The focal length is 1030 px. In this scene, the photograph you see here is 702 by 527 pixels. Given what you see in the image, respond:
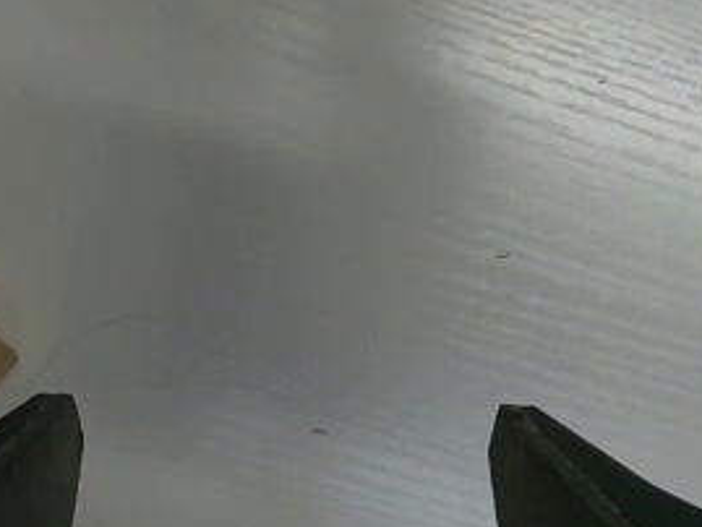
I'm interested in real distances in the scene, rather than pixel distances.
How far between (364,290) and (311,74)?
0.056 m

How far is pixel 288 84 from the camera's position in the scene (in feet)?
0.826

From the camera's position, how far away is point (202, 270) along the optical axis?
0.263 m

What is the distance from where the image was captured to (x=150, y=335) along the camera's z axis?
0.267 meters

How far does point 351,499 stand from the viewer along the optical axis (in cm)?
27.6

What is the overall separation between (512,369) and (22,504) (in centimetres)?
16.8

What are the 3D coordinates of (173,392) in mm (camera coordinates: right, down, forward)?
(-47, 34, 271)

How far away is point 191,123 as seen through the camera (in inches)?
10.01

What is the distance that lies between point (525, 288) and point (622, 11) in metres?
0.070

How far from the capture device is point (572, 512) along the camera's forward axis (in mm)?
107

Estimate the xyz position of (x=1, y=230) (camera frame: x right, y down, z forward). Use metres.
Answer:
(-0.091, -0.008, 0.262)

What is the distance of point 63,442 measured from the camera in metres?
0.141

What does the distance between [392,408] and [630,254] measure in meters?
0.072

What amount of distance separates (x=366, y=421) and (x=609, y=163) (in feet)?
0.295

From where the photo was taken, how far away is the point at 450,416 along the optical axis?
270 mm

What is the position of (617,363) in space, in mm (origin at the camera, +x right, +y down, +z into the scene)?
(67, 26, 265)

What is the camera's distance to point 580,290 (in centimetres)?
26.1

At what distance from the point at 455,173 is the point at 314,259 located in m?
0.041
